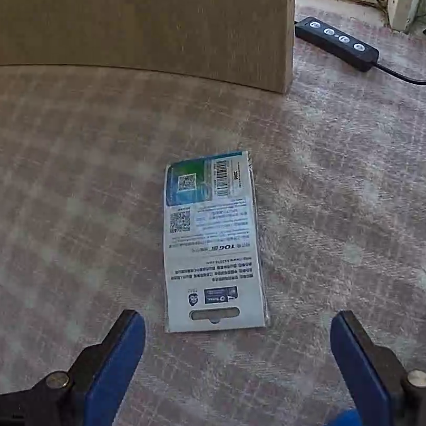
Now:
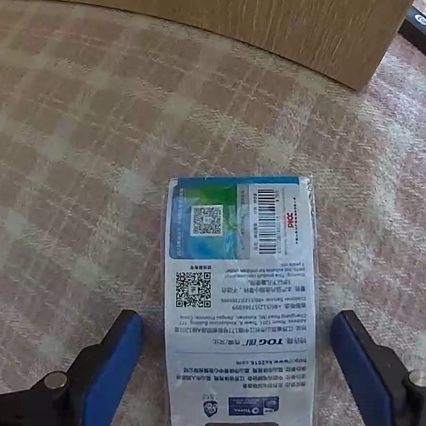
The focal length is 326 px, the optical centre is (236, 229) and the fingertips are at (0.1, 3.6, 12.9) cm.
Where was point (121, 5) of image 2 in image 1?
[129, 64]
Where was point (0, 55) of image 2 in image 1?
[50, 104]
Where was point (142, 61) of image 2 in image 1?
[145, 99]
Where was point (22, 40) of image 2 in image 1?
[65, 94]
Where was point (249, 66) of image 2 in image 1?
[211, 92]
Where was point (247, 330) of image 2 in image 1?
[211, 241]
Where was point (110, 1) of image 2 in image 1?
[121, 62]
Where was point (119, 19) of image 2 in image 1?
[129, 74]
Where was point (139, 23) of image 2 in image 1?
[142, 75]
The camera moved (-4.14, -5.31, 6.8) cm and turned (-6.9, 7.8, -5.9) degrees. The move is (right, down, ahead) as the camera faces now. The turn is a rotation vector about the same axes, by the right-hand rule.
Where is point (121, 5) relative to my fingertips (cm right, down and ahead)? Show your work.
Match in image 1: (129, 64)
Lens distortion: too large to triangulate
Estimated depth ≈ 13.7 cm
Right of the camera ≈ -6.2 cm
Down from the camera ≈ -12.1 cm
Offset = (right, down, depth) − fingertips = (-6.2, -12.1, 13.7) − (0.1, 3.6, 12.9) = (-6.3, -15.7, 0.8) cm
Between the fingers? no
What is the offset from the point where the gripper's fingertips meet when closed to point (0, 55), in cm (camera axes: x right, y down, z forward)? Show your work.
Match in image 1: (50, 104)
Lens distortion: too large to triangulate
Estimated depth ≈ 14.2 cm
Right of the camera ≈ -14.8 cm
Down from the camera ≈ -11.0 cm
Offset = (right, down, depth) − fingertips = (-14.8, -11.0, 14.2) − (0.1, 3.6, 12.9) = (-14.9, -14.6, 1.3) cm
Between the fingers? no
